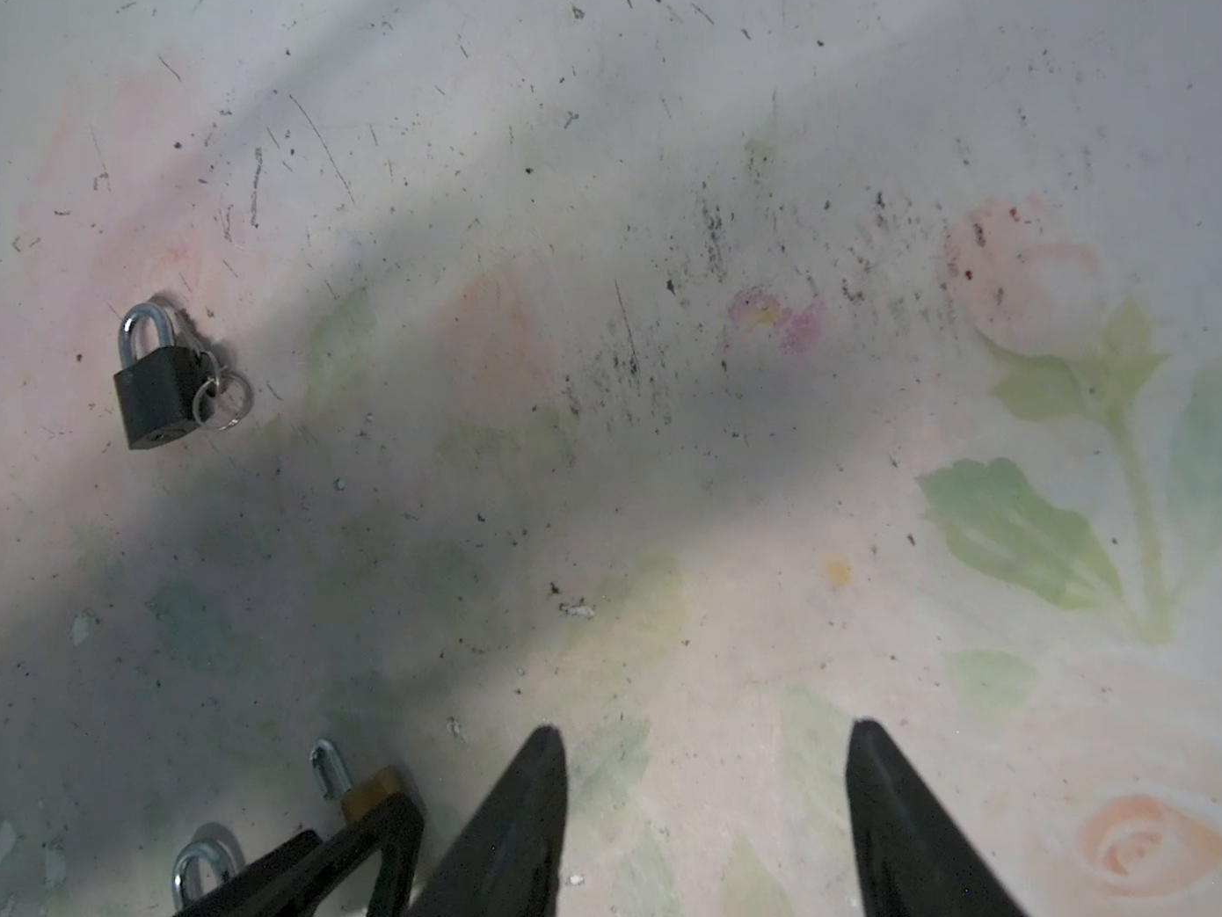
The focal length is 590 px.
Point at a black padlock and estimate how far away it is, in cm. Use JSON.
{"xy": [160, 382], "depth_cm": 22.2}
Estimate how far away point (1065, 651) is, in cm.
15.3
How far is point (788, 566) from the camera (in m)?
0.172
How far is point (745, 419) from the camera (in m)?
0.176
